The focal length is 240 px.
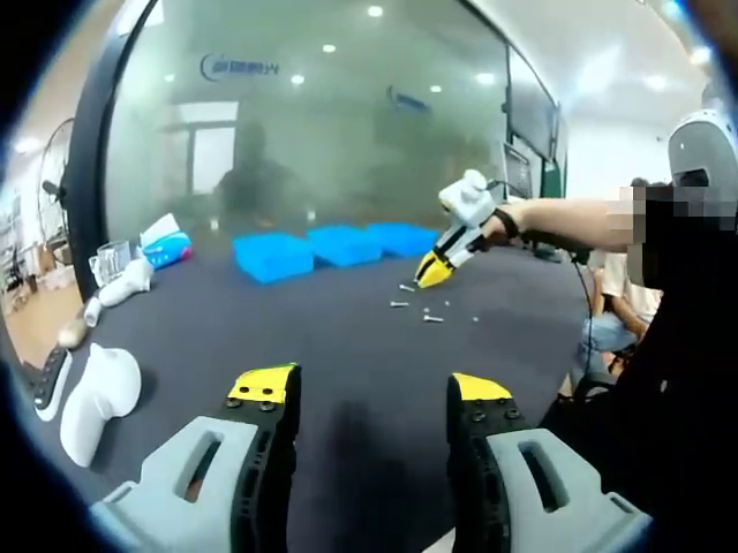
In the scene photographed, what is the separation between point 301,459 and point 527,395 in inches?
7.64

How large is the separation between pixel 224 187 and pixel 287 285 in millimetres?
368

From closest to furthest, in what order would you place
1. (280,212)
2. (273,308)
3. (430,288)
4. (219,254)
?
(273,308), (430,288), (219,254), (280,212)

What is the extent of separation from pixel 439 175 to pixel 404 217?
0.262 m

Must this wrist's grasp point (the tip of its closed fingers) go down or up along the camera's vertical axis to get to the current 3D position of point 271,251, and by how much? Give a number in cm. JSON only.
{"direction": "up", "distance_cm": 8.6}

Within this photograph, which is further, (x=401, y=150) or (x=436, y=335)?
(x=401, y=150)

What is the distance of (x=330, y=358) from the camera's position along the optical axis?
235mm

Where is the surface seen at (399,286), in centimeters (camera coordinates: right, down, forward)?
(4.1, 2.5, 42.3)

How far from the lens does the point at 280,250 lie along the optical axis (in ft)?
1.368

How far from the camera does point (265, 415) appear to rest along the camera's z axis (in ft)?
0.215

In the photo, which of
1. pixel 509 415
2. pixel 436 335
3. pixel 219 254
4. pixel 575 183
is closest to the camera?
pixel 509 415

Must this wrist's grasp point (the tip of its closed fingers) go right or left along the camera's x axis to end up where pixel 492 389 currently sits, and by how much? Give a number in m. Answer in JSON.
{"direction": "right", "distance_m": 0.051}

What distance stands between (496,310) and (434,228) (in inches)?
28.94

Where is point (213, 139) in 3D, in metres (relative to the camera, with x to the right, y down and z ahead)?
(-0.429, -0.349, 0.472)

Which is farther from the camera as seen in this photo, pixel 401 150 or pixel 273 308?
pixel 401 150

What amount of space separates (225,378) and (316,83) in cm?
77.9

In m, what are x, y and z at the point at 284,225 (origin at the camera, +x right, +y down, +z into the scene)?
(-0.267, -0.135, 0.668)

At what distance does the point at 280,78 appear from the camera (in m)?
0.506

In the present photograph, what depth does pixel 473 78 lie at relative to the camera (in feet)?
2.951

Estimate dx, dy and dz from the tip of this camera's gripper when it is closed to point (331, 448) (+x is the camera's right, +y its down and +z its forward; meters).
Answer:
(-0.028, 0.072, 0.011)

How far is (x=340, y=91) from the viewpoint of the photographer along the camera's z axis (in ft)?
2.035

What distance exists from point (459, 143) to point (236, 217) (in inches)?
37.90

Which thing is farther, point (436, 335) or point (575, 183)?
point (575, 183)

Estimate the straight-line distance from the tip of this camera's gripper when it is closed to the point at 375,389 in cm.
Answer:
8.8

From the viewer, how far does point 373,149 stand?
752 mm

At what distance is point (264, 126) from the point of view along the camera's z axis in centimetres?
53.9

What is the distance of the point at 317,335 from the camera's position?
0.897 feet
